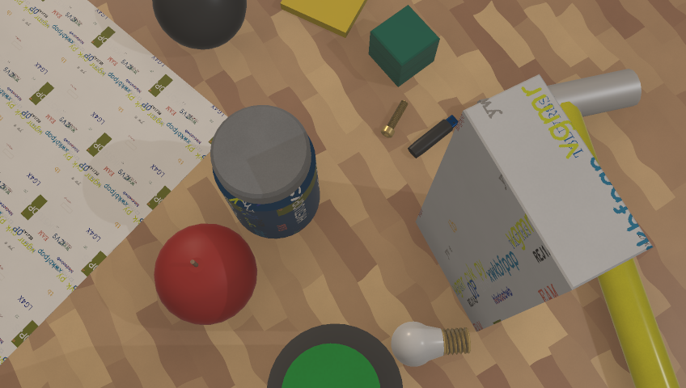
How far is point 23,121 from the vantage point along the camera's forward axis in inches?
18.49

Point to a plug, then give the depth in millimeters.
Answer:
(433, 137), 458 millimeters

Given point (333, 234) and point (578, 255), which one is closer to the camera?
point (578, 255)

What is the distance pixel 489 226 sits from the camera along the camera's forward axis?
12.02 inches

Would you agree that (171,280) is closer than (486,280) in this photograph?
No

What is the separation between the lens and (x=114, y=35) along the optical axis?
0.490m

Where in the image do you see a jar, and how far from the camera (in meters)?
(266, 170), 0.358 meters

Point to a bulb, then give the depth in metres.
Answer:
[427,343], 0.399 metres

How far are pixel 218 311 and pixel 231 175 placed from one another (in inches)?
3.41

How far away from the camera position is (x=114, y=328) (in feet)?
1.402

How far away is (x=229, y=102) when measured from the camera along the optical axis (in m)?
0.474

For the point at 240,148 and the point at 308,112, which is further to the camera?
the point at 308,112

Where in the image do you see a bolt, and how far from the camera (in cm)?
[394,120], 46.3 cm

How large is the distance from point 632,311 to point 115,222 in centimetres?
34.5

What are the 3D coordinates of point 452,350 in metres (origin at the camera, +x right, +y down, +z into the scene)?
(0.068, 0.098, 0.404)

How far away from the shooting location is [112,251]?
44.2cm

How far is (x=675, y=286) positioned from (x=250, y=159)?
0.296 meters

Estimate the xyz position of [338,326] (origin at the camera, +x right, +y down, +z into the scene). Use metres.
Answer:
(-0.002, 0.059, 0.288)

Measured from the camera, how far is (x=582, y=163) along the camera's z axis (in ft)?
0.858

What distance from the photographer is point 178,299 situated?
382mm

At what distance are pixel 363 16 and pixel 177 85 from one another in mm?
149
